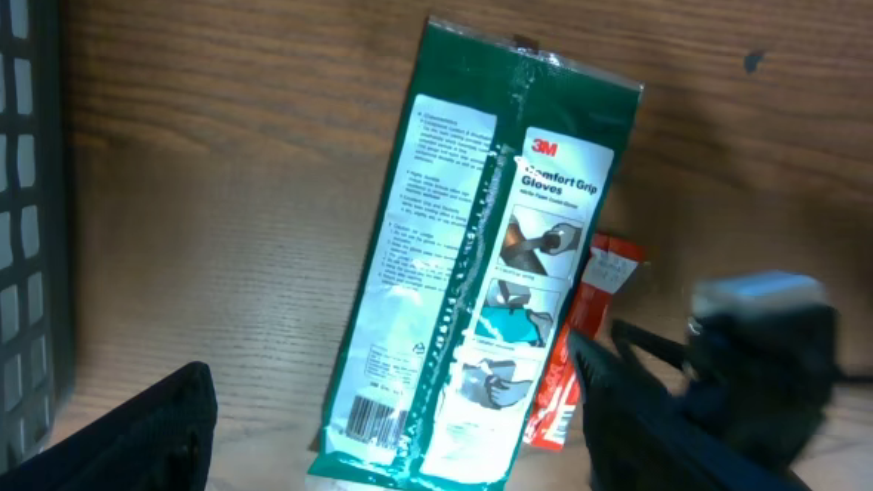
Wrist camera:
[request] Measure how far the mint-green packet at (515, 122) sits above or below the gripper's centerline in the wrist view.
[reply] up 0.2 cm
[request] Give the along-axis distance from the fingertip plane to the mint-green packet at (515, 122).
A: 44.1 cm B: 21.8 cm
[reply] B
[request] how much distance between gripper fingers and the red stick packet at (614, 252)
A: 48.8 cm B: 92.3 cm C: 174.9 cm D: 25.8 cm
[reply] D
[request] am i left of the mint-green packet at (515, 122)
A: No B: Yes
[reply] B
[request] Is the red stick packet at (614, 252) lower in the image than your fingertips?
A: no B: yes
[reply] A
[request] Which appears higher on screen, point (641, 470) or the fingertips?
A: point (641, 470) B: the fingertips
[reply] B
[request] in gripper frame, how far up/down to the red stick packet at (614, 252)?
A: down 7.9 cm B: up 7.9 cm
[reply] A
